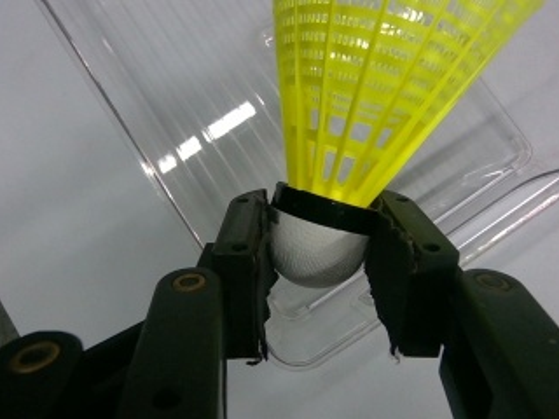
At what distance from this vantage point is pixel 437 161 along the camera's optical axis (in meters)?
0.190

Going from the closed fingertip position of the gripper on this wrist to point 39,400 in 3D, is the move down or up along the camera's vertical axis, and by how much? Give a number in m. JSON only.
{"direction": "down", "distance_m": 0.018}

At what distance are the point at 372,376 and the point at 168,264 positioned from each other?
0.372 feet

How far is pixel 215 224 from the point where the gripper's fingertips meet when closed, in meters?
0.088

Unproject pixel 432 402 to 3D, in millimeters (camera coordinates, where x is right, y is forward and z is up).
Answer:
(73, 179, -92)

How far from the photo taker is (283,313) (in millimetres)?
184

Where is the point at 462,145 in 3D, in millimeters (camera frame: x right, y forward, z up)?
(93, 191, 32)

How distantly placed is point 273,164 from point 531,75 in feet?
0.468

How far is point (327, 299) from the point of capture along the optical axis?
7.24 inches

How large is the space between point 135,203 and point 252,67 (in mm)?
92

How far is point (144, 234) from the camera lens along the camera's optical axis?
0.626 feet

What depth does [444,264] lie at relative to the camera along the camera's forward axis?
6.5 centimetres

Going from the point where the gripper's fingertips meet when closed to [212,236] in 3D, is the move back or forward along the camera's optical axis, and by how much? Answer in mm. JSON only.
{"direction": "forward", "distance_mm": 76}

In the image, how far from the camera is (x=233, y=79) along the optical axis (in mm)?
197

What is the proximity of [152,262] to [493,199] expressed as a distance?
17.3 cm

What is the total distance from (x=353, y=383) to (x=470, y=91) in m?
0.158

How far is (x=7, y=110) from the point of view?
198mm

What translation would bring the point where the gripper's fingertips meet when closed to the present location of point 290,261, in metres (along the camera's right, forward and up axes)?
(-0.008, -0.021, -0.005)

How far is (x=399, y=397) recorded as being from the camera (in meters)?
0.180

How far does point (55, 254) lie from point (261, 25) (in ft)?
0.519

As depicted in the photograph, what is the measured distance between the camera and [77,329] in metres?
0.187

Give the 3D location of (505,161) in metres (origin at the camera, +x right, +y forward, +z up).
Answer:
(0.115, 0.190, 0.024)
